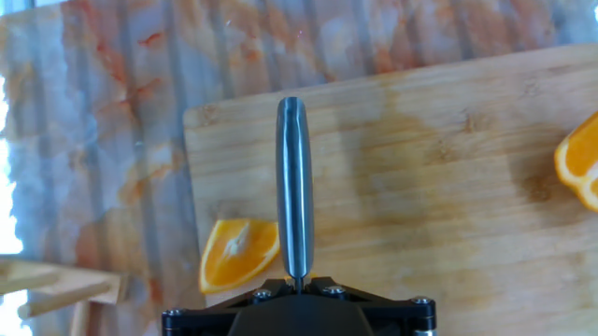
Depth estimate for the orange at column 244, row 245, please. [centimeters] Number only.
28.8
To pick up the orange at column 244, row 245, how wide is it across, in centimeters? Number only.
5.1
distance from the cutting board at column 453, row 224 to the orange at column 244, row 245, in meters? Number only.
0.156
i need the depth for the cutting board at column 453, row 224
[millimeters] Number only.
317
